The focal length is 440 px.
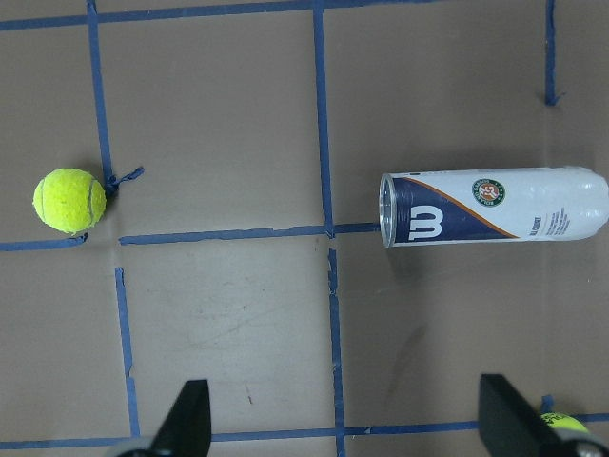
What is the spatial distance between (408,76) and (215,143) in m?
0.220

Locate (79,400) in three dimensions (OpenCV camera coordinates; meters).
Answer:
(-0.268, 0.202, 0.513)

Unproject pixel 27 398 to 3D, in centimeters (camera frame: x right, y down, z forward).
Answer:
(-33.0, 20.0, 51.4)

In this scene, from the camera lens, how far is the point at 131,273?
49.6 cm

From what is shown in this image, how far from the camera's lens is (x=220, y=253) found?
1.615 ft

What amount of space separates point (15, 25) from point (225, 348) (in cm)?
41.8

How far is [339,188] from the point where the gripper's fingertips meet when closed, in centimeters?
34.0

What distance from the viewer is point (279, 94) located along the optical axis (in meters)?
0.473

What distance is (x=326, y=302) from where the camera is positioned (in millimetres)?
497

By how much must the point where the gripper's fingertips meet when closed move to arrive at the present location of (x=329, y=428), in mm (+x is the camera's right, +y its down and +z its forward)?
(13, 177, 354)

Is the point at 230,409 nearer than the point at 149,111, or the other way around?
the point at 149,111

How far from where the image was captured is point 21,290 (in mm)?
499

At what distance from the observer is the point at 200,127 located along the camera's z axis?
47.7 centimetres

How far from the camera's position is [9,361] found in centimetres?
50.9

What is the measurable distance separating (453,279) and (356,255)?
0.112 meters

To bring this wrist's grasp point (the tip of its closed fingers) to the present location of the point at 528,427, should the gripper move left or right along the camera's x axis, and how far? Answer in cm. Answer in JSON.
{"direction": "right", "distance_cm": 4.5}

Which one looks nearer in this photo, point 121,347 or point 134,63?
point 134,63

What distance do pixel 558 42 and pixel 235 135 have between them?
1.171 feet

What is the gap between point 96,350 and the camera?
0.506m

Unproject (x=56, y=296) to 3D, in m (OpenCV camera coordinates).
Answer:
(-0.287, 0.078, 0.499)

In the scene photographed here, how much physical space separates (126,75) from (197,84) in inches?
3.04

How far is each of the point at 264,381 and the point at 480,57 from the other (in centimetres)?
42.9

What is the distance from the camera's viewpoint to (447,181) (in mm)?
418

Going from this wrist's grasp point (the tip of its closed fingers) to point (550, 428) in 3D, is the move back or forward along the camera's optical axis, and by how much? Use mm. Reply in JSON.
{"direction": "back", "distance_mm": 48}
